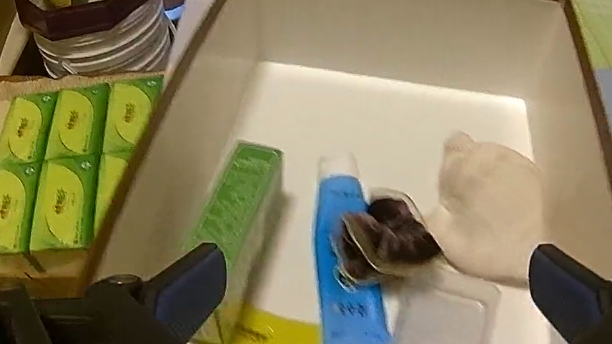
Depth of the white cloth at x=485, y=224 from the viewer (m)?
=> Approx. 0.316 metres.
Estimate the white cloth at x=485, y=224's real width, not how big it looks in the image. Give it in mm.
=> Approx. 68 millimetres.
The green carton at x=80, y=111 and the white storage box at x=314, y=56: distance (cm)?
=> Approx. 37.6 centimetres.
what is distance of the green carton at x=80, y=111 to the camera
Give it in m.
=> Approx. 0.608 metres.
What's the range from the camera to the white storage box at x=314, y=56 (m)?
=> Approx. 0.433 metres.
